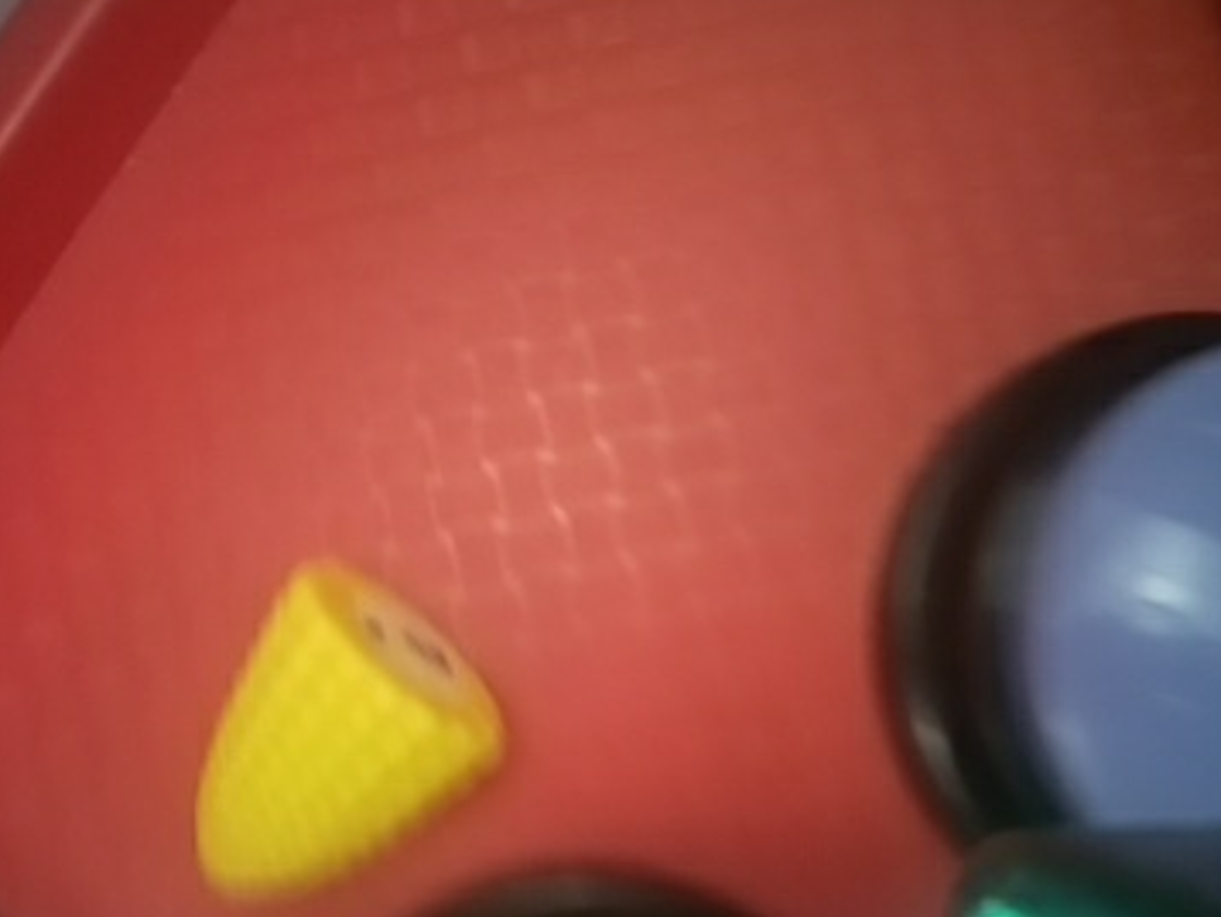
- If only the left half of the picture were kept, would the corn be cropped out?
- no
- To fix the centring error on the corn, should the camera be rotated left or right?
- left
